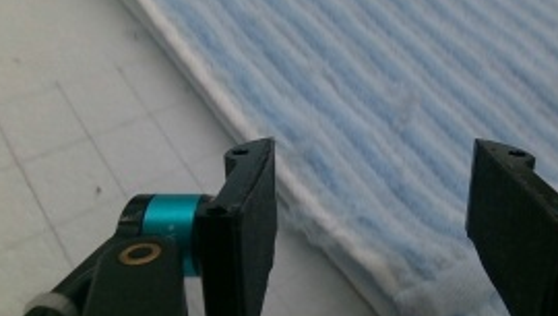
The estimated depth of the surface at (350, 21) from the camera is 205 mm.
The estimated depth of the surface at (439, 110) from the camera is 179 mm.
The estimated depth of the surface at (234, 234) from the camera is 72 mm.
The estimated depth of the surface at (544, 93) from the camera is 198 mm.
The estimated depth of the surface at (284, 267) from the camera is 130 mm.
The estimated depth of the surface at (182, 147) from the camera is 149 mm.
